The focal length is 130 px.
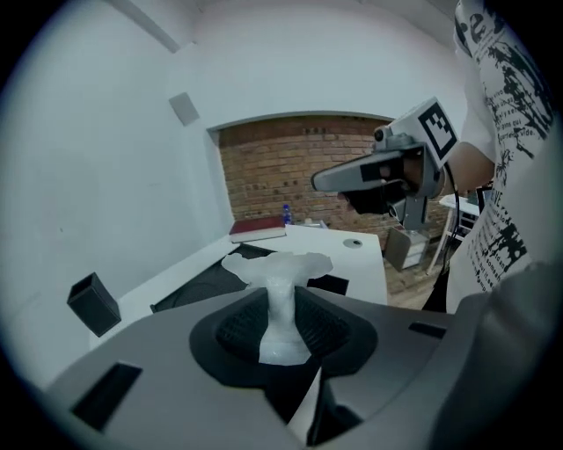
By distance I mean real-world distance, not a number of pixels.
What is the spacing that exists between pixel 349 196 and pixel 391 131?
113 millimetres

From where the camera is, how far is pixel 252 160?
1154 mm

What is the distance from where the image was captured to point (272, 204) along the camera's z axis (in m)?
1.313

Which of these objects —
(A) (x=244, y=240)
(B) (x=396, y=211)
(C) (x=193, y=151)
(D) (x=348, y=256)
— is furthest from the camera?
(C) (x=193, y=151)

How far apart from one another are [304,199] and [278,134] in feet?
2.151

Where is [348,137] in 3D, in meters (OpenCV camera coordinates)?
(0.635, -0.820, 1.061)

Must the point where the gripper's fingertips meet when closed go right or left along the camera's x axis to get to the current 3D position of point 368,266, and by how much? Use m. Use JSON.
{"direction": "right", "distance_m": 0.239}

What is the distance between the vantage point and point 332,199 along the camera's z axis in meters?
1.292

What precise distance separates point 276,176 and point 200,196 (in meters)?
0.710

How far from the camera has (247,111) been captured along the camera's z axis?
2.737ft

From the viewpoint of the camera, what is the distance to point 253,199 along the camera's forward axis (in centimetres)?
129.3

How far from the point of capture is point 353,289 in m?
0.272

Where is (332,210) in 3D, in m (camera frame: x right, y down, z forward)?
(0.520, -0.132, 1.334)

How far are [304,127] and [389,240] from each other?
164.7 cm

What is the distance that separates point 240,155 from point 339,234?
3.627ft

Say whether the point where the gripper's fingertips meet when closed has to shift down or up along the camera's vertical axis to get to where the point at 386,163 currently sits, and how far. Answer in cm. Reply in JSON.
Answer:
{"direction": "up", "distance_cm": 12.1}

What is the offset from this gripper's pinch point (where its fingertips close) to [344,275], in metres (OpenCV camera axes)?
(0.156, 0.086, 0.209)

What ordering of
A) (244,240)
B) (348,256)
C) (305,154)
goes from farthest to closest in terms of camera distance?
(305,154), (244,240), (348,256)

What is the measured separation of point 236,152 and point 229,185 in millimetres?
322

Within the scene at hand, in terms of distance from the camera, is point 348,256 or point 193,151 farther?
point 193,151

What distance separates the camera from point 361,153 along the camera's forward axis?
111.1 centimetres

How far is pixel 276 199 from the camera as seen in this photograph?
1297mm

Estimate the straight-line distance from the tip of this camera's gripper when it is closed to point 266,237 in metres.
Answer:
0.466

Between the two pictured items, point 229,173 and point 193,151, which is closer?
point 193,151

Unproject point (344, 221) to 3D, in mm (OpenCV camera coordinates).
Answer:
(682, -13, 1380)

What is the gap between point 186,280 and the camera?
1.096 ft
